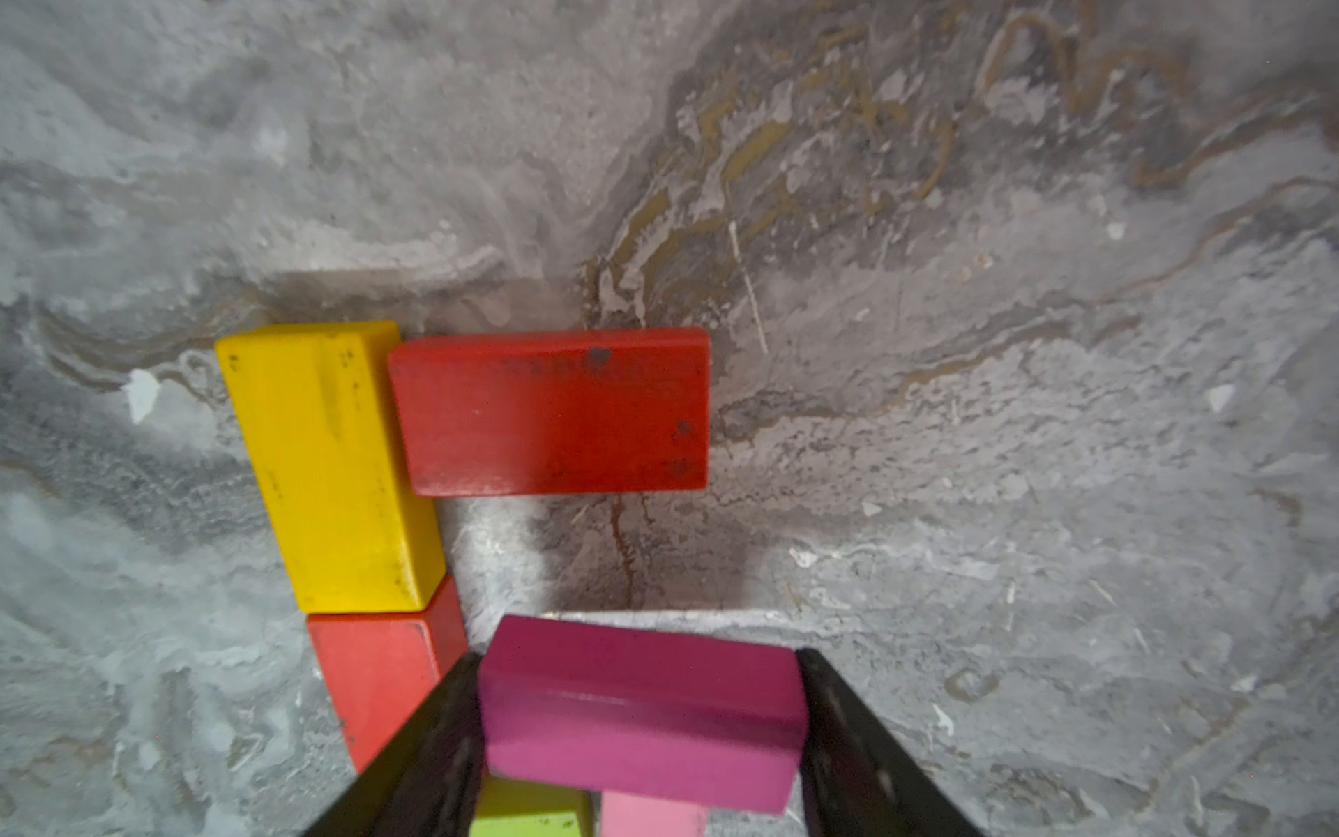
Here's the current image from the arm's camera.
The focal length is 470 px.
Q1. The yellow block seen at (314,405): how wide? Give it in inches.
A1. 1.2 inches.

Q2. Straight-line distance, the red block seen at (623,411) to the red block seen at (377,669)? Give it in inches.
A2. 3.3 inches.

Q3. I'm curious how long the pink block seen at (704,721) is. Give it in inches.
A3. 2.3 inches.

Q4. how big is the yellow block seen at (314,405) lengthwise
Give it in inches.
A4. 2.4 inches.

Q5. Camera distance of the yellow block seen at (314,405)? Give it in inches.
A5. 3.6 inches.

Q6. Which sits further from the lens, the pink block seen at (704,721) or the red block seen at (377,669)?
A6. The red block.

